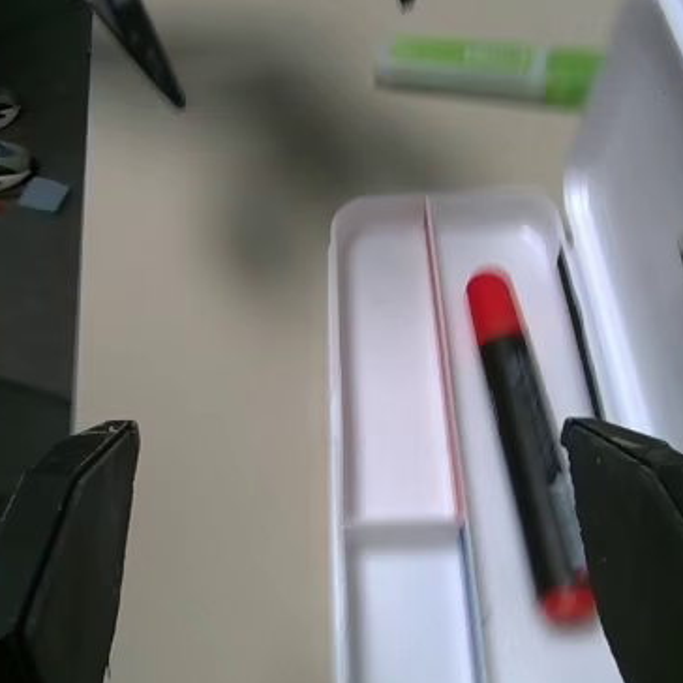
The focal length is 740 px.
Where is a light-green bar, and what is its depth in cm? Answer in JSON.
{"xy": [490, 66], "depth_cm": 33.3}
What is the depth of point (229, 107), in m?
0.34
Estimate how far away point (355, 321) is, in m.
0.27
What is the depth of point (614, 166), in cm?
23.9
